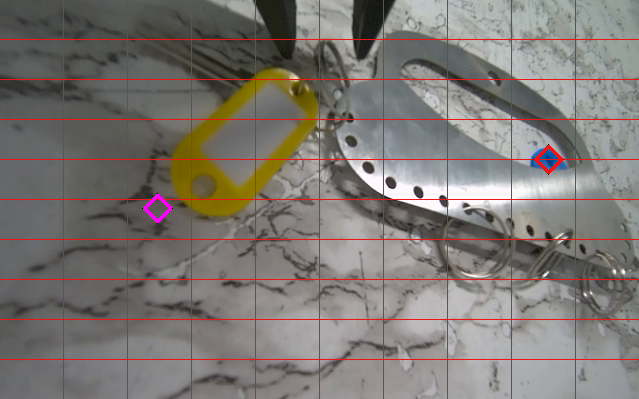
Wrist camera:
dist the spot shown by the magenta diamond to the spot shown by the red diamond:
163 mm
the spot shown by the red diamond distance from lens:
138 mm
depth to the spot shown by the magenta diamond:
72 mm
